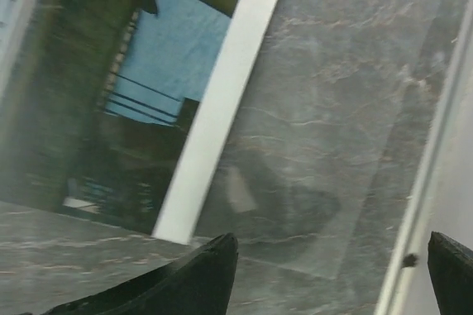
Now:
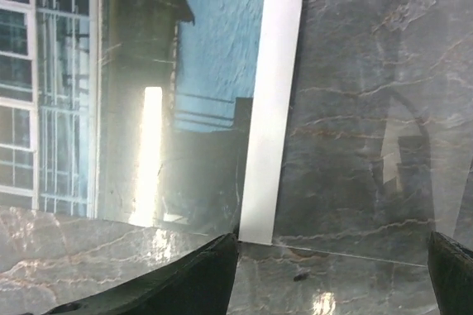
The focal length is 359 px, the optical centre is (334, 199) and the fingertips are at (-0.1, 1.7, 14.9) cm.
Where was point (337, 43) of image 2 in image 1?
[282, 77]
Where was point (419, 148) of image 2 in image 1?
[328, 176]
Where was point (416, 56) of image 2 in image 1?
[338, 105]
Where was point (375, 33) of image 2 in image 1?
[312, 79]
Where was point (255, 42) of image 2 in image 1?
[214, 54]
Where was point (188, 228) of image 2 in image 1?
[97, 218]
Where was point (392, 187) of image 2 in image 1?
[303, 204]
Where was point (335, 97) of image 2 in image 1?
[272, 121]
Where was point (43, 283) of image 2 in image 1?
out of view
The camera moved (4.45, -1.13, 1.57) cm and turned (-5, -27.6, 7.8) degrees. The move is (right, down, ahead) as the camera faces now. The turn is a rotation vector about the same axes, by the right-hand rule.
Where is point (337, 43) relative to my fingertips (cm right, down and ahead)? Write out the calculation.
Match in image 1: (282, 77)
Lens distortion: small
Corrected for the turn = (282, 77) rotated by (5, 27.6, -7.8) degrees = (441, 32)
Shift in x = 441 - 337 = 104 px
Pixels from centre = 441 - 334 = 107 px
Depth = (focal length * move right - pixels from centre * move ahead) / shift = (359 * 4.45 - 107 * 1.57) / 104 = (1597.55 - 167.99) / 104 = 1429.56 / 104 = 13.7 cm
Right of the camera = (x - centre x) * depth / focal length = (337 - 334) * 13.7 / 359 = 0.1 cm
Down from the camera = (y - centre y) * depth / focal length = (43 - 199) * 13.7 / 359 = -6.0 cm
From the fingertips = (right, down, depth) - fingertips = (0.1, -6.0, 13.7) - (-0.1, 1.7, 14.9) = (0.2, -7.7, -1.2) cm
Between the fingers? no
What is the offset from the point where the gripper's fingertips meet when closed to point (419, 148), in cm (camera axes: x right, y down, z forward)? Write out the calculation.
Match in image 1: (328, 176)
Lens distortion: small
Corrected for the turn = (328, 176) rotated by (5, 27.6, -7.8) degrees = (508, 127)
Shift in x = 508 - 419 = 89 px
Pixels from centre = 508 - 334 = 174 px
Depth = (focal length * move right - pixels from centre * move ahead) / shift = (359 * 4.45 - 174 * 1.57) / 89 = (1597.55 - 273.18) / 89 = 1324.37 / 89 = 14.9 cm
Right of the camera = (x - centre x) * depth / focal length = (419 - 334) * 14.9 / 359 = 3.5 cm
Down from the camera = (y - centre y) * depth / focal length = (148 - 199) * 14.9 / 359 = -2.1 cm
From the fingertips = (right, down, depth) - fingertips = (3.5, -2.1, 14.9) - (-0.1, 1.7, 14.9) = (3.6, -3.8, 0.0) cm
Between the fingers? no
